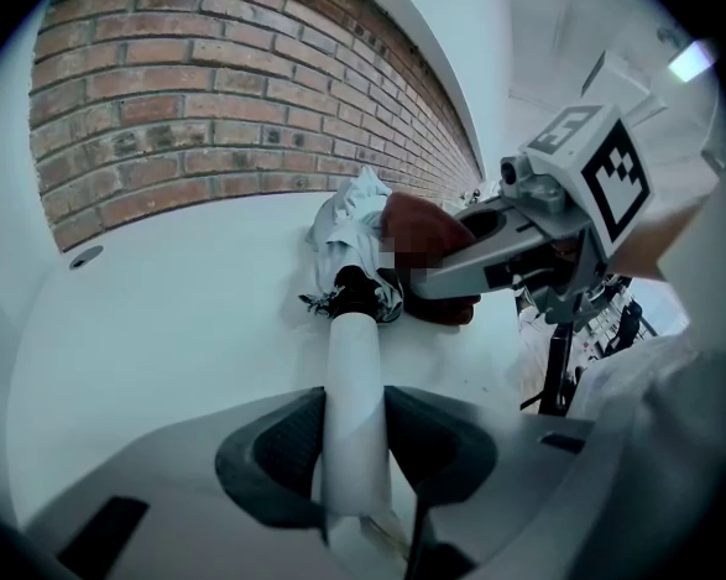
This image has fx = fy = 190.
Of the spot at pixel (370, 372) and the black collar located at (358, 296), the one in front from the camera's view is the spot at pixel (370, 372).
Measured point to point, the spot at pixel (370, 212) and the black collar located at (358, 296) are 9.1 centimeters apart.
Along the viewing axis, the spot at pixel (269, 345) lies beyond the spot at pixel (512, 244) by 3.5 centimeters.
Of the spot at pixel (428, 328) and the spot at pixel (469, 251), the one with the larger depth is the spot at pixel (428, 328).
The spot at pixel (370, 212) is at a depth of 17.2 centimeters.
